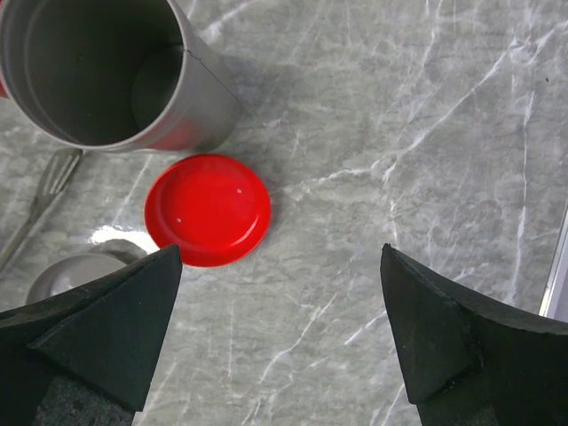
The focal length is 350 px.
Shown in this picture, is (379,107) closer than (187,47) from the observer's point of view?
No

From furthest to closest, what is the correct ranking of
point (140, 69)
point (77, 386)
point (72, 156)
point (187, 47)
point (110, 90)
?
1. point (72, 156)
2. point (140, 69)
3. point (110, 90)
4. point (187, 47)
5. point (77, 386)

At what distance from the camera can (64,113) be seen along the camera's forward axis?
9.03 inches

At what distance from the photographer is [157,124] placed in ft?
0.629

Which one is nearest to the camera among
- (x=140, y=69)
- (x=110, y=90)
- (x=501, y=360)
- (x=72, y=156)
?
(x=501, y=360)

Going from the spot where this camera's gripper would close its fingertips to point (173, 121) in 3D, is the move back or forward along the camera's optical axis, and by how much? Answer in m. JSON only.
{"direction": "forward", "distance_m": 0.056}

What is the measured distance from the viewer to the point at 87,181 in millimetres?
355

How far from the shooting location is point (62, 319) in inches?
2.97

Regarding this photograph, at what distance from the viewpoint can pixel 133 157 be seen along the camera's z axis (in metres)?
0.349

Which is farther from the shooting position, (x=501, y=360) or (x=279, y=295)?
(x=279, y=295)

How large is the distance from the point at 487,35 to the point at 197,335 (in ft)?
1.363

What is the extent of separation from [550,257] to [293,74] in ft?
1.038

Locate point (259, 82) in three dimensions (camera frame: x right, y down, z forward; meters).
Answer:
(-0.030, -0.124, 0.335)

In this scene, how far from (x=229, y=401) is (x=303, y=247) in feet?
0.639

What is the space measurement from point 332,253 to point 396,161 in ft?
0.366

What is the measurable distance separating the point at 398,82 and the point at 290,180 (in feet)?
0.455

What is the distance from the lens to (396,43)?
12.85 inches

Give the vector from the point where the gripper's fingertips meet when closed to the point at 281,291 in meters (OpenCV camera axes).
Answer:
(-0.004, 0.065, 0.215)

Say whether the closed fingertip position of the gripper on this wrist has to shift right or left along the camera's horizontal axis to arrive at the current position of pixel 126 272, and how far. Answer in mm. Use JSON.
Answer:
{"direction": "left", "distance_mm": 46}

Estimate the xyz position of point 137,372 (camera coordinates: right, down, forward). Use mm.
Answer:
(-49, 51, 109)

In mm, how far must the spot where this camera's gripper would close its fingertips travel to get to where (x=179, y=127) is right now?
121

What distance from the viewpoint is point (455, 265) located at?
1.163 feet

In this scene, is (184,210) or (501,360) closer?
(501,360)

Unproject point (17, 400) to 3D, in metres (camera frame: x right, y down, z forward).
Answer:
(-0.052, 0.036, 0.066)

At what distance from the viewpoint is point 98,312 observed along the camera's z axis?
89mm

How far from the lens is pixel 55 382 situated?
0.073 metres

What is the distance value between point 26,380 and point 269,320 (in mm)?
316
